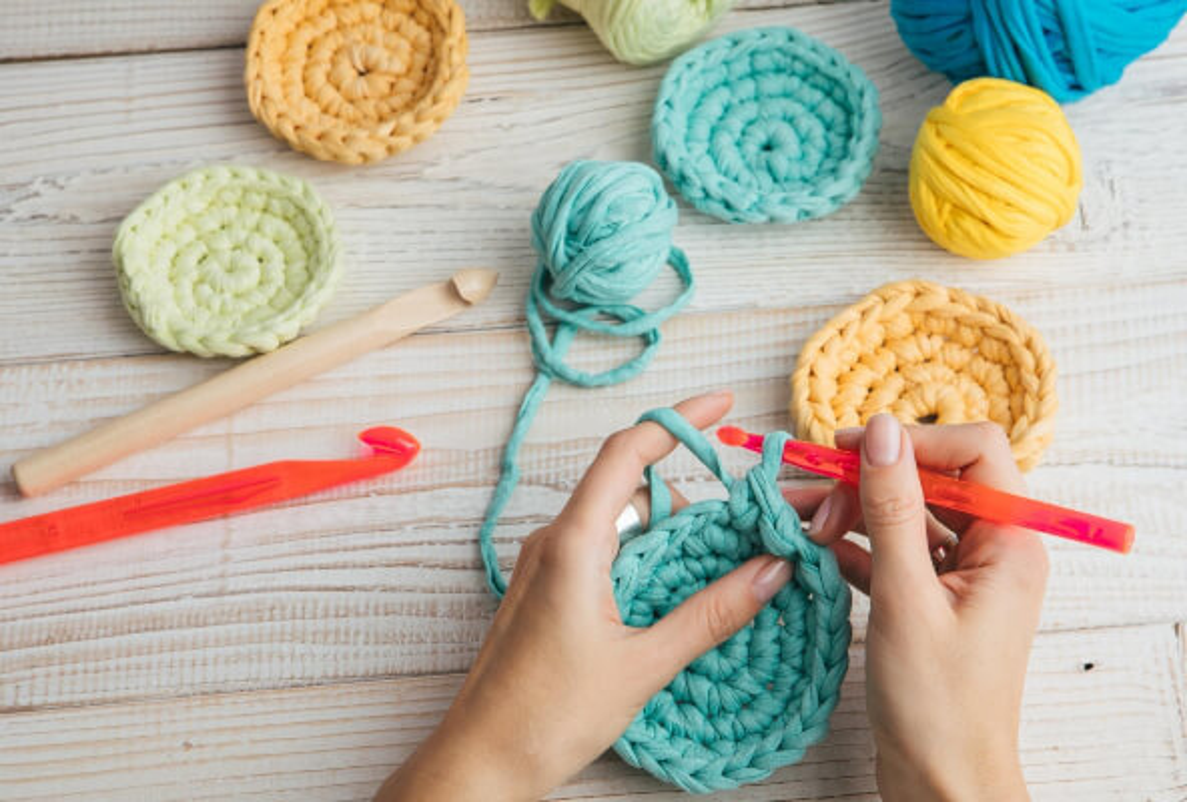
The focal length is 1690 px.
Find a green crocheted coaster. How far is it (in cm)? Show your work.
Pixel: (227, 261)
Endpoints: (119, 279), (337, 241)
Apparent size = sqrt((337 - 119)^2 + (279 - 241)^2) = 221 px
Physical size: about 8.8 cm
Distance = focal length * physical size / apparent size = 1690 * 8.8 / 221 = 67.3 cm
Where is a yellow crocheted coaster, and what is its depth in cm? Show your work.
Pixel: (927, 367)
Endpoints: (799, 361), (1053, 375)
Apparent size = sqrt((1053 - 799)^2 + (375 - 361)^2) = 254 px
Physical size: about 9.8 cm
Distance = focal length * physical size / apparent size = 1690 * 9.8 / 254 = 65.2 cm
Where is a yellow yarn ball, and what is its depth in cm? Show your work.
Pixel: (995, 169)
Endpoints: (953, 251), (1035, 89)
Apparent size = sqrt((1035 - 953)^2 + (251 - 89)^2) = 182 px
Physical size: about 6.9 cm
Distance = focal length * physical size / apparent size = 1690 * 6.9 / 182 = 64.1 cm
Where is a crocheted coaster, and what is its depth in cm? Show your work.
Pixel: (760, 658)
Endpoints: (696, 430), (740, 782)
Apparent size = sqrt((740 - 696)^2 + (782 - 430)^2) = 355 px
Physical size: about 12.4 cm
Distance = focal length * physical size / apparent size = 1690 * 12.4 / 355 = 59.0 cm
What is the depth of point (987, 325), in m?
0.647
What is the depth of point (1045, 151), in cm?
63.5
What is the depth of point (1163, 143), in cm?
69.1
